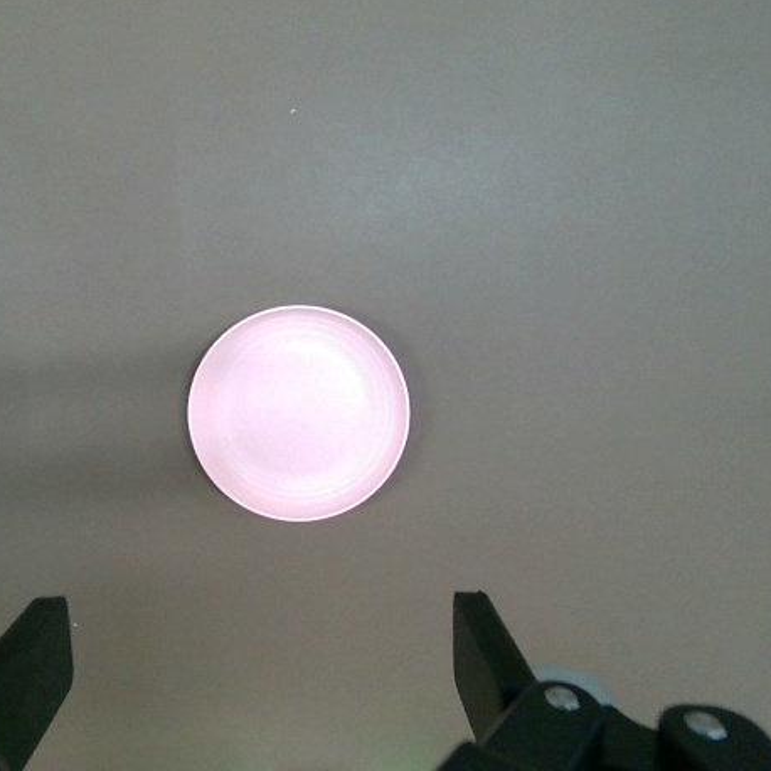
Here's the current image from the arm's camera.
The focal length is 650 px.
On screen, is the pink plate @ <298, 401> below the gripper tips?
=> no
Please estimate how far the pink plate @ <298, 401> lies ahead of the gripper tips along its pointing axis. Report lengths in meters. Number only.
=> 0.430
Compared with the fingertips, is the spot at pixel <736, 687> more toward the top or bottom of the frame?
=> bottom
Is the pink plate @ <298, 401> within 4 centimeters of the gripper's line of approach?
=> yes
